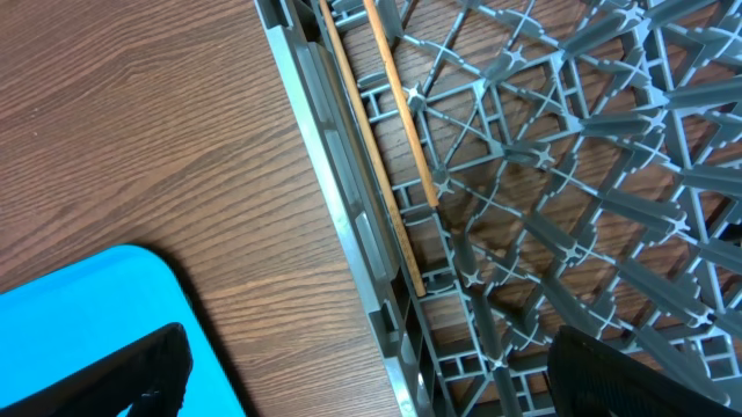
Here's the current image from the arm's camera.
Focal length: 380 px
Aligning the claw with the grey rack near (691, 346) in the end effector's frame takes 9.3 in to the right and 5.3 in down.
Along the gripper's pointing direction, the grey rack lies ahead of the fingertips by 5.3 in.
